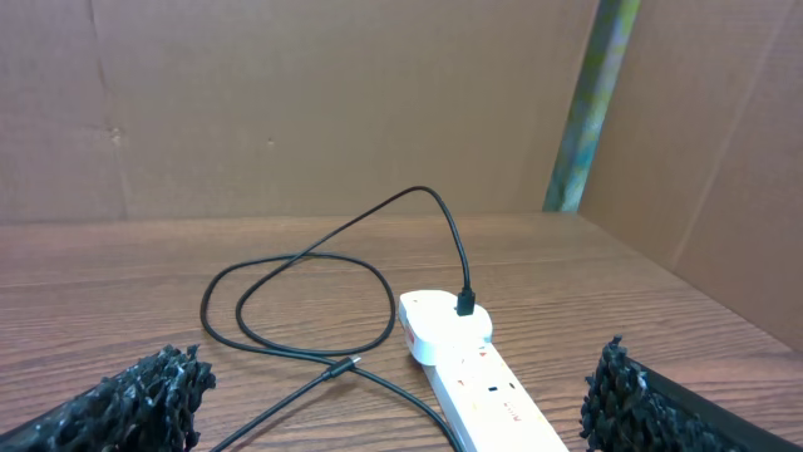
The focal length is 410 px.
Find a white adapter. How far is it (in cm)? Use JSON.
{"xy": [497, 421], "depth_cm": 27.9}
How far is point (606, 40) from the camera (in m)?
0.622
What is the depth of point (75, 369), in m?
0.320
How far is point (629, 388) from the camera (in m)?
0.081
